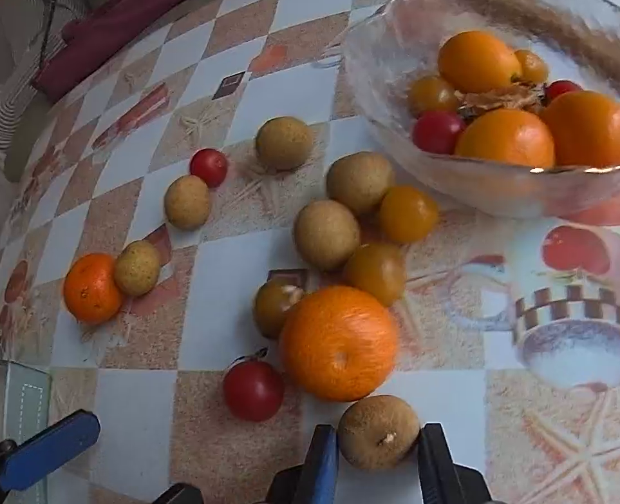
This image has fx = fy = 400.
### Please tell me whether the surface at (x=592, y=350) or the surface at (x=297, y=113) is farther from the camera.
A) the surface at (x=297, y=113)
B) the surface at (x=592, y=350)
A)

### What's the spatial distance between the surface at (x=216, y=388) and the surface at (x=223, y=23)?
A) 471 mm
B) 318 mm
B)

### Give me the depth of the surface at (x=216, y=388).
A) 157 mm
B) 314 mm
A)

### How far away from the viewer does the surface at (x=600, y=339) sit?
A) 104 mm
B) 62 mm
A)

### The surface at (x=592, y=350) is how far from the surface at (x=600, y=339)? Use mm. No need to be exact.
5 mm

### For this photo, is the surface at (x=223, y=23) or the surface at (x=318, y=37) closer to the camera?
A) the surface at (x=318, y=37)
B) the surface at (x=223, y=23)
A)

